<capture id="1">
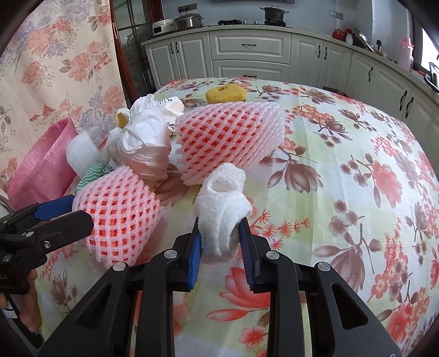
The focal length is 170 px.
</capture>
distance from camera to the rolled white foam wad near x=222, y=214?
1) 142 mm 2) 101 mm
2
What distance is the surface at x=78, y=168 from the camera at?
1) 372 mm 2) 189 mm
2
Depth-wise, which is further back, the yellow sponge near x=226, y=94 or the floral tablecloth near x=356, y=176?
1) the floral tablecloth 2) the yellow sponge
2
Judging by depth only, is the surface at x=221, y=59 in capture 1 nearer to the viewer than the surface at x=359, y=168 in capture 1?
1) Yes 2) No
2
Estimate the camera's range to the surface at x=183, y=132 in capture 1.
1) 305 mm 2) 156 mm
2
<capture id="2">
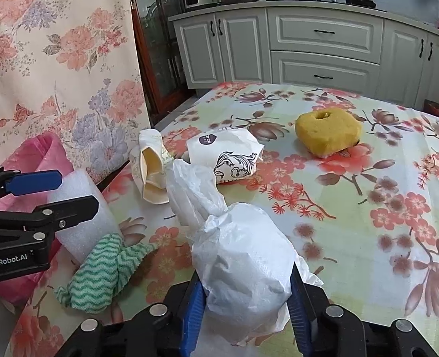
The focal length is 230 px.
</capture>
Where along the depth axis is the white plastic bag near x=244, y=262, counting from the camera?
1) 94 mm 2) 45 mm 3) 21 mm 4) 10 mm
1
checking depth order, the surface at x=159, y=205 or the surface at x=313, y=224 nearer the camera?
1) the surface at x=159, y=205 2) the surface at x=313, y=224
2
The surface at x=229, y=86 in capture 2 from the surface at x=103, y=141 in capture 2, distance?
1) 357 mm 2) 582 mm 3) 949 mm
1
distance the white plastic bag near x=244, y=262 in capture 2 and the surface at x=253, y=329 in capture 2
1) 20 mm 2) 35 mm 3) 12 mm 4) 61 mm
2
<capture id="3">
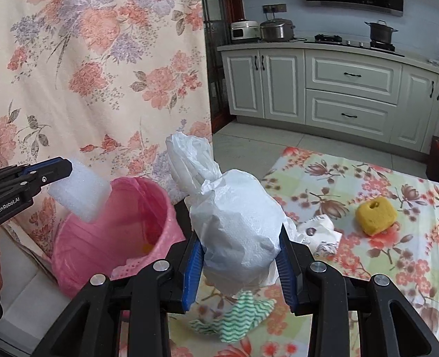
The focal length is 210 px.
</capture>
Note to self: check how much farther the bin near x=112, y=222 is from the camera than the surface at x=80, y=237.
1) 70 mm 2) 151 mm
1
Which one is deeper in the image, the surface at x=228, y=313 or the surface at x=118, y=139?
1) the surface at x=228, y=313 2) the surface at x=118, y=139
2
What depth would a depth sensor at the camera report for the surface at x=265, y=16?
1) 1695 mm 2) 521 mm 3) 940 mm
1
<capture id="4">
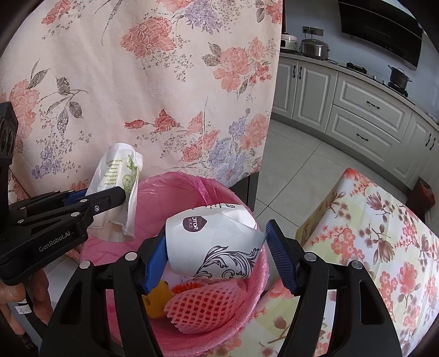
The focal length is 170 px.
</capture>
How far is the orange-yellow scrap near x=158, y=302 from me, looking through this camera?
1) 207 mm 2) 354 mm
1
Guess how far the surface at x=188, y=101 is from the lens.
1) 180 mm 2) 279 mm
2
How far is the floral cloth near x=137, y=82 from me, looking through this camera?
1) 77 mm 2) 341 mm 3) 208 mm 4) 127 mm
3
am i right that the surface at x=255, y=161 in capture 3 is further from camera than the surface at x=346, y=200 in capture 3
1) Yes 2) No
1
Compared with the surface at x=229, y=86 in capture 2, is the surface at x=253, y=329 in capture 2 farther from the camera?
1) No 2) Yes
1
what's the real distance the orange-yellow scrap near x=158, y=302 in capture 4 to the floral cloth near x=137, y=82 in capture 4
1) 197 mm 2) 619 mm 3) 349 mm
3
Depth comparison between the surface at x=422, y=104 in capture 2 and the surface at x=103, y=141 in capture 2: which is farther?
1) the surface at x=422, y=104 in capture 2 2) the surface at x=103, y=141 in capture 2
1
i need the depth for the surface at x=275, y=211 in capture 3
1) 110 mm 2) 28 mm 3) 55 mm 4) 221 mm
1
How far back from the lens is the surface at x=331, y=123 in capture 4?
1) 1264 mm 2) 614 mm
1
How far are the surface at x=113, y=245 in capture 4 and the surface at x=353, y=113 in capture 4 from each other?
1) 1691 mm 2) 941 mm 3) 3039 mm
1
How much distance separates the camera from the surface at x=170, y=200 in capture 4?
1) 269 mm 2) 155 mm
1
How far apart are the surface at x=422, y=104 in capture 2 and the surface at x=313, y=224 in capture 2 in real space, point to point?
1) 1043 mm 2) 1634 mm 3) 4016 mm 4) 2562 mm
2
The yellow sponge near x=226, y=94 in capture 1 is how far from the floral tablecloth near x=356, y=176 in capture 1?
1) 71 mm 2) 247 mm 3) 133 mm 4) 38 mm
2
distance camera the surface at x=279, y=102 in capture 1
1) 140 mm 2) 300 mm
2
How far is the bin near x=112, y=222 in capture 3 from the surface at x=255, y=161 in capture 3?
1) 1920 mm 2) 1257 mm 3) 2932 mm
2
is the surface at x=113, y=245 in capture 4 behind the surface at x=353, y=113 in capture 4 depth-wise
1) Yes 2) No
2
